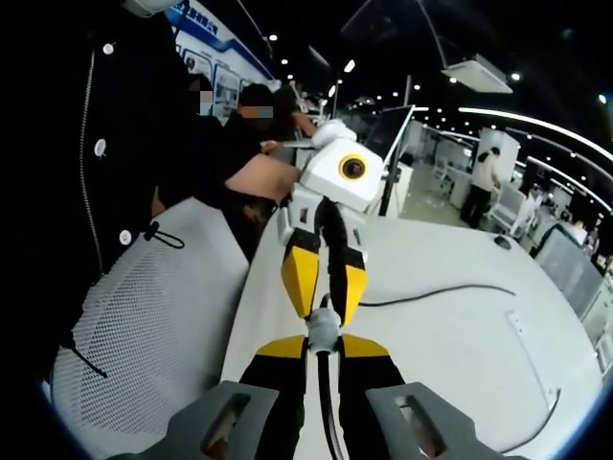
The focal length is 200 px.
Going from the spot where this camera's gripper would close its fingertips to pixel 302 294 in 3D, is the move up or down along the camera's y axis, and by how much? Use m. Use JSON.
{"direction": "up", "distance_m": 0.024}

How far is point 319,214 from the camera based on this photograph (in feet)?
0.641

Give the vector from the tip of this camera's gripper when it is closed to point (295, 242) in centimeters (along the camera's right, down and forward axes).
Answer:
(-1.8, -5.8, 2.7)

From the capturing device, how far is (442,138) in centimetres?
387.3

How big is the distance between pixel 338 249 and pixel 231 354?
0.665 feet

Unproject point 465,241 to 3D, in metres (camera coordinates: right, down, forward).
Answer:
(0.546, 0.010, 0.586)

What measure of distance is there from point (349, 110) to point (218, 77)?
2.979 metres

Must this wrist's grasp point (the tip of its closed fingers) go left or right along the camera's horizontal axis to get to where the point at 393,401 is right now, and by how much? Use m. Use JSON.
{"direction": "right", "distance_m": 0.022}

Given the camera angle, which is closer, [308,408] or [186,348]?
[308,408]

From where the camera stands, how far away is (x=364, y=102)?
3707mm

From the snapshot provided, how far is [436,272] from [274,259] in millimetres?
377

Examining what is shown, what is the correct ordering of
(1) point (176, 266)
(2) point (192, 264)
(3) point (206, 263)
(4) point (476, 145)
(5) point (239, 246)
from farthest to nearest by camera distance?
(4) point (476, 145) > (5) point (239, 246) > (3) point (206, 263) > (2) point (192, 264) > (1) point (176, 266)

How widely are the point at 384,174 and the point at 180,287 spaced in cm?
59.6

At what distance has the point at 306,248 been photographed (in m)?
0.152

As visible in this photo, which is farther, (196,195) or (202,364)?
(196,195)

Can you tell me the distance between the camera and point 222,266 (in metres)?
0.326

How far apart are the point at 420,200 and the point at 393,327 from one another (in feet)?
11.665

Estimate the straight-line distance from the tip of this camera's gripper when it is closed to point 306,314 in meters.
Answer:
0.017

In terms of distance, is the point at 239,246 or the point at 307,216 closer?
the point at 307,216

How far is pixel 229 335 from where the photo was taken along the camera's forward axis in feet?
0.877

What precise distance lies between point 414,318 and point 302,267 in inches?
10.74

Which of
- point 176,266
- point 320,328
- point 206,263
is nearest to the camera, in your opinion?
point 320,328

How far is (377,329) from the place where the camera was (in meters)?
0.286

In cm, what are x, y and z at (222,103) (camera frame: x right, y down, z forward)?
(-125.9, -183.7, 212.1)

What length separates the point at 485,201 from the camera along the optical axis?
2380 mm

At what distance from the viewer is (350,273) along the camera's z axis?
154 millimetres

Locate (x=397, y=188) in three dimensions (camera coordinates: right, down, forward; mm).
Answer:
(824, -494, 1852)
